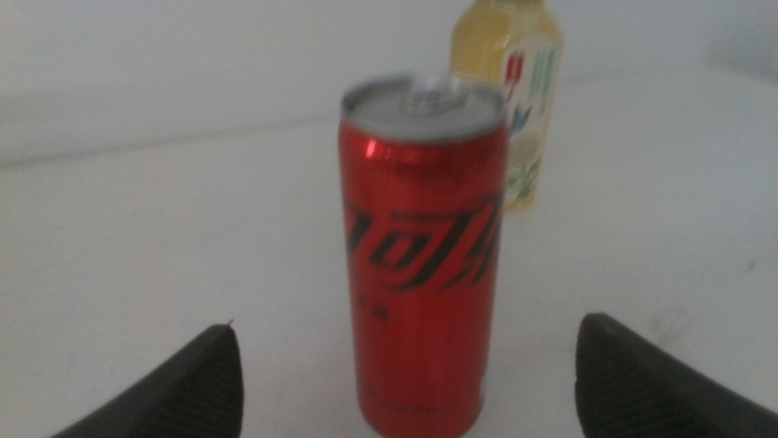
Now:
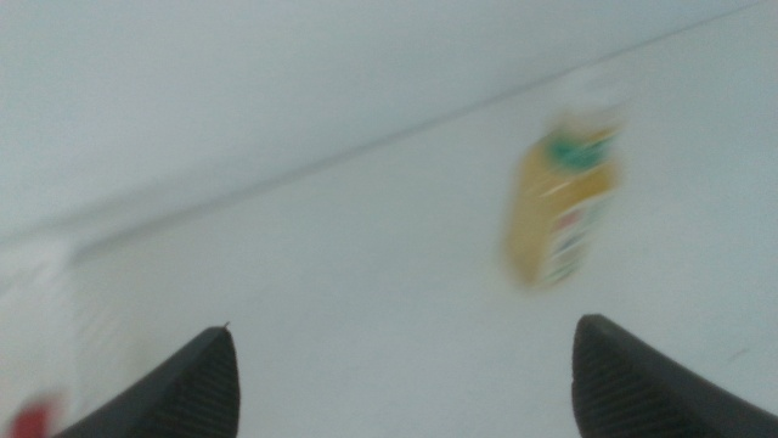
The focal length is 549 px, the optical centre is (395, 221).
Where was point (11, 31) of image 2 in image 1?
out of view
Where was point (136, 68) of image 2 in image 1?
out of view
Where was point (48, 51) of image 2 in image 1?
out of view
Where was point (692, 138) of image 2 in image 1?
[636, 131]
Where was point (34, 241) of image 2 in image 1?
out of view
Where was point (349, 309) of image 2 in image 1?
[236, 233]
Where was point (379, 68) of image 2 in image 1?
[311, 21]
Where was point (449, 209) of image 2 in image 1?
hidden
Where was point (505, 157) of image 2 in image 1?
hidden
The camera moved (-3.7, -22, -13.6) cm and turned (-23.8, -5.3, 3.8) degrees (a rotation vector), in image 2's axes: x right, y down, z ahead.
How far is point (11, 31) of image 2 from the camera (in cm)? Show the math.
Match in image 1: out of view, so can't triangulate
Depth ≈ 37.1 cm
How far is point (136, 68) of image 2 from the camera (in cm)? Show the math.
Match in image 1: out of view, so can't triangulate
Depth ≈ 43.0 cm
